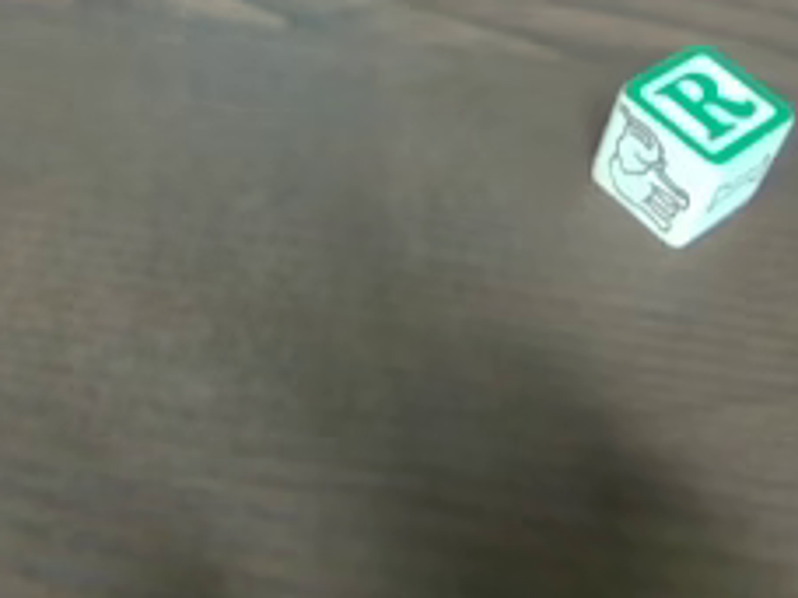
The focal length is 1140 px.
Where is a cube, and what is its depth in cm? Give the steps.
Location: (698, 124)
Opposite edges: (633, 211), (743, 71)
Apparent size = √((743 - 633)² + (211 - 71)²) = 178 px
Real size ≈ 4.1 cm
Depth = focal length × real size / apparent size = 1140 × 4.1 / 178 = 26.3 cm
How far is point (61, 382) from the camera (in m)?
0.24
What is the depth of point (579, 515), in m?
0.23
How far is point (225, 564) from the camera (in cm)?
21.8
